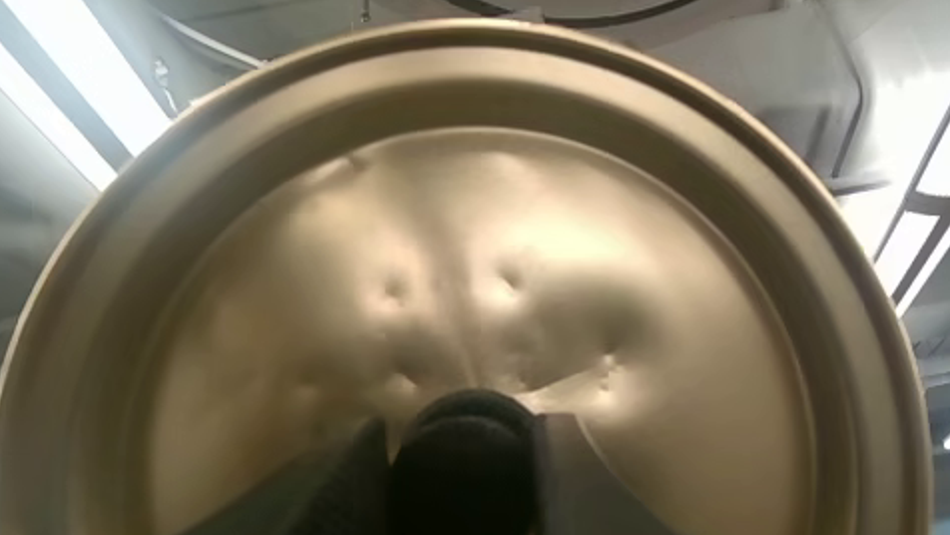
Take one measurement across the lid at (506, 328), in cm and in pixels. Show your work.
True span: about 15.9 cm
Edges: (33, 301), (908, 352)
Span in pixels = sqrt((908 - 33)^2 + (352 - 301)^2) = 876 px
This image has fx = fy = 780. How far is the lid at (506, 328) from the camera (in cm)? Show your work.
Distance from the camera = focal length * true span / span in pixels = 780 * 15.9 / 876 = 14.2 cm
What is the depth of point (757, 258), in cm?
14.9
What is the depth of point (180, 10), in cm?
162.3
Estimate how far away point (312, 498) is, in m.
0.092
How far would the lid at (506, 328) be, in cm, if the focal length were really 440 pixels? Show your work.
Distance from the camera = focal length * true span / span in pixels = 440 * 15.9 / 876 = 8.0 cm
